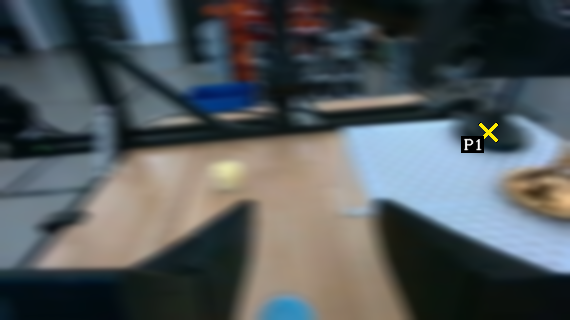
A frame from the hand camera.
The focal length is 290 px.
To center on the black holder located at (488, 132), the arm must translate right.
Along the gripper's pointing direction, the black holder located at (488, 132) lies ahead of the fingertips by 19 centimetres.
